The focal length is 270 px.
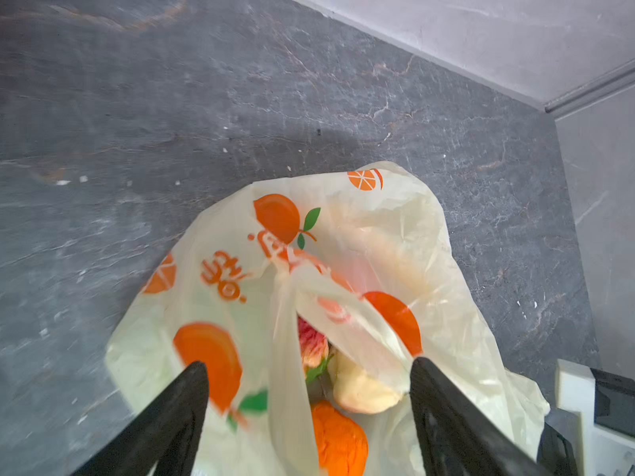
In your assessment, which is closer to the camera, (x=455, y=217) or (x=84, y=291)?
(x=84, y=291)

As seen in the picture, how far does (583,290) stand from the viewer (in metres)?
0.545

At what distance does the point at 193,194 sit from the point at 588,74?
784mm

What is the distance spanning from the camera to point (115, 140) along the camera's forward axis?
0.237 m

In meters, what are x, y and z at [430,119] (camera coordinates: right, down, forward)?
(0.183, -0.181, 0.430)

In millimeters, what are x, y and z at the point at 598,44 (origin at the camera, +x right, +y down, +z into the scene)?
(503, -325, 478)

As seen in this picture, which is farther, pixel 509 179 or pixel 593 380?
pixel 509 179

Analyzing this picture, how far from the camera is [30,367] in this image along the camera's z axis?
0.641 feet

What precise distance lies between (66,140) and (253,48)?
21.5 centimetres

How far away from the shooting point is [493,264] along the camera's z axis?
1.448 feet

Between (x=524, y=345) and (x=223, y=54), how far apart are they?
0.582 metres

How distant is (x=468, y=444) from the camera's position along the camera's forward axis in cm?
6.5

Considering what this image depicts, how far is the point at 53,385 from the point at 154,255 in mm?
111

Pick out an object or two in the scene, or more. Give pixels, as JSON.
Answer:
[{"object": "loop handle", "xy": [286, 371]}, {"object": "red strawberry", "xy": [311, 342]}, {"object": "orange", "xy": [337, 440]}]

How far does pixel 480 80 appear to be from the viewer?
509 millimetres

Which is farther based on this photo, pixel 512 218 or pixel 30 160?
pixel 512 218

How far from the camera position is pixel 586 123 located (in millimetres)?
604

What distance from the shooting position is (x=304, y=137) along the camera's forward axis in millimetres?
324
